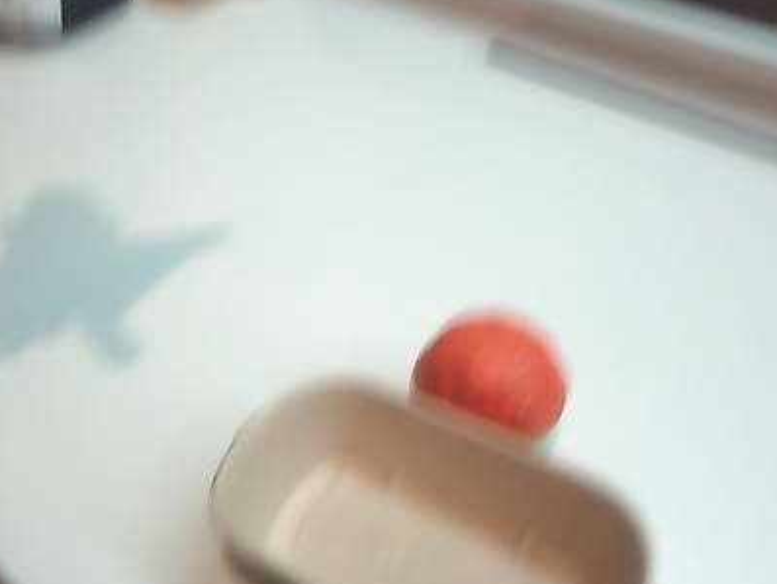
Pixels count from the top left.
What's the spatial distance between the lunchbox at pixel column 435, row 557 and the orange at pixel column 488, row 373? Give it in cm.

9.0 cm.

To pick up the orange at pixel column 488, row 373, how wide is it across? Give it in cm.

6.9 cm.

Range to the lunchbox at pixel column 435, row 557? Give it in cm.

41.8 cm.

